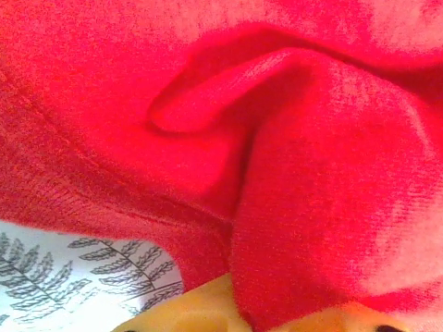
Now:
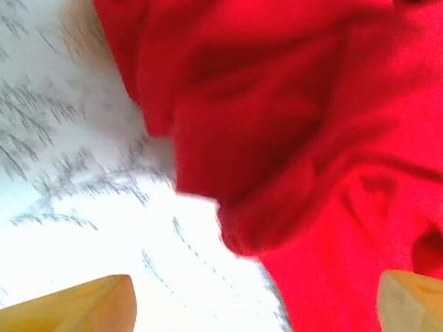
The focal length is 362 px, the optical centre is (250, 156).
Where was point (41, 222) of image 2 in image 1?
out of view
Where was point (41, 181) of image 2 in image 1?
out of view
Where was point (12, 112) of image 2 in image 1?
out of view
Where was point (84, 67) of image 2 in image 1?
out of view
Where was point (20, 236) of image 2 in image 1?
out of view
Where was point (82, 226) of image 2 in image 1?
out of view
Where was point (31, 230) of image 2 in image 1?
out of view
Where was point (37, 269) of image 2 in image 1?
out of view
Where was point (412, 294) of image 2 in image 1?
on the gripper
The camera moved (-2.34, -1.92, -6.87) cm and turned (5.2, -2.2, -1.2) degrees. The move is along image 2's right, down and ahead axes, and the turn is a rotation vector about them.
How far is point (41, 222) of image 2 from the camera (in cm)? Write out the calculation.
In image 1: out of view, so can't triangulate
Depth by eye ≈ 15.1 cm
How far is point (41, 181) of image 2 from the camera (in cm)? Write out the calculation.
In image 1: out of view, so can't triangulate
Depth by eye ≈ 15.1 cm
